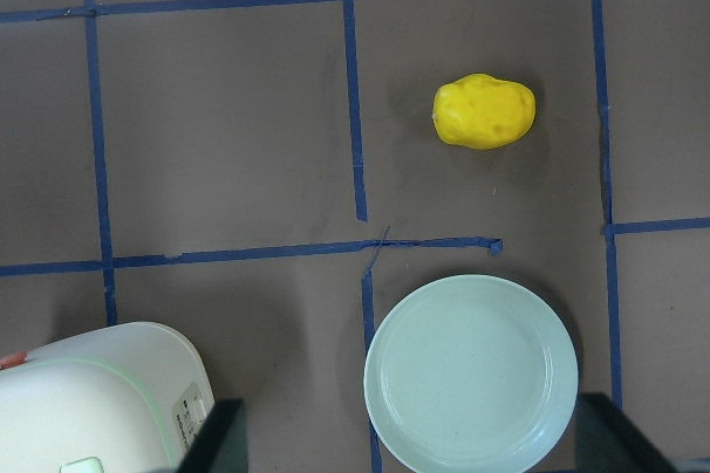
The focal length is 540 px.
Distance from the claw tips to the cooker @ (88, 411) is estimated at 27.4 centimetres.
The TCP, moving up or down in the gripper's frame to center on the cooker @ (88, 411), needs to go 9.0 centimetres down.
